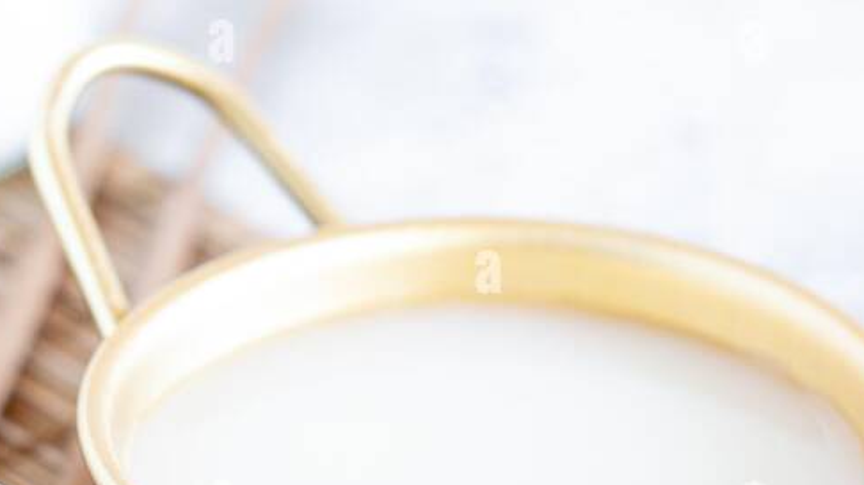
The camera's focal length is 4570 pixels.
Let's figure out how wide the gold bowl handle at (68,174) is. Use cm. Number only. 4.2
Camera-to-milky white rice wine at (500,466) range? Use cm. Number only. 68.4
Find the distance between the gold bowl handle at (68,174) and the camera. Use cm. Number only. 72.6
